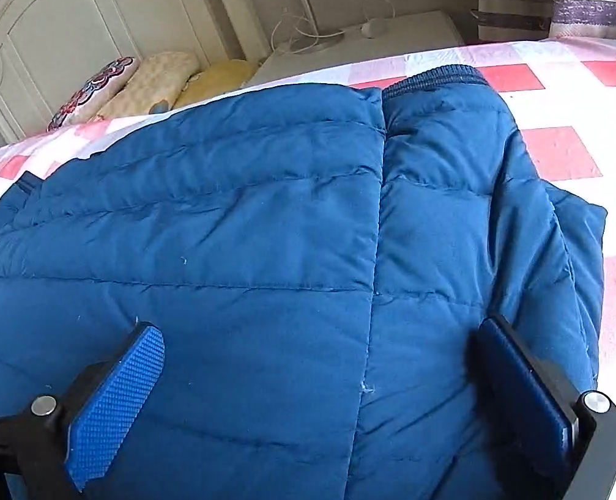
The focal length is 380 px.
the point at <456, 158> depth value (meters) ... 0.142
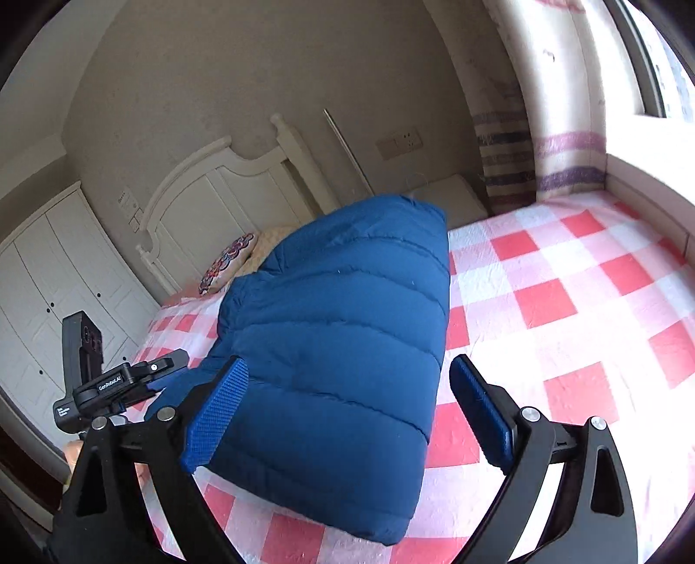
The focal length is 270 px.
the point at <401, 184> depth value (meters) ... 1.037
